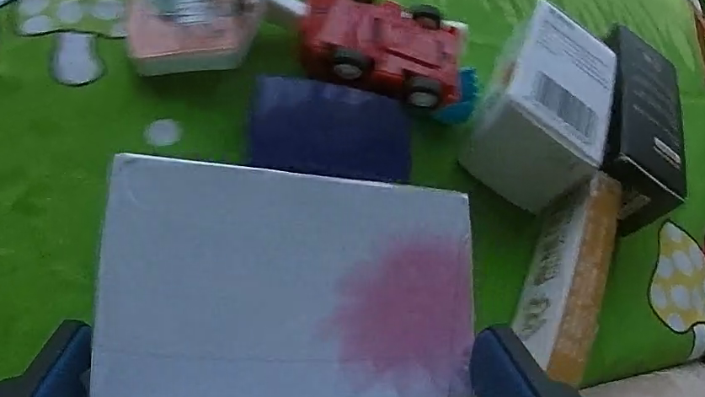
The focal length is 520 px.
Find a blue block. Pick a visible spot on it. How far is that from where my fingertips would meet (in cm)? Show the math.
Where the fingertips would meet: at (282, 318), depth ≈ 13.1 cm
Blue block: at (309, 126), depth ≈ 15.0 cm
Ahead = object depth - fingertip depth = 15.0 - 13.1 = 1.9 cm
Right of the fingertips ≈ 0.8 cm
Down from the fingertips ≈ -5.1 cm
Straight-line distance = sqrt(ahead^2 + right^2 + down^2) = sqrt(1.9^2 + 0.8^2 + (-5.1)^2) = 5.5 cm
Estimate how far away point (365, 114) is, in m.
0.15
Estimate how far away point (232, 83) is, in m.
0.18
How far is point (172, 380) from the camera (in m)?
0.10
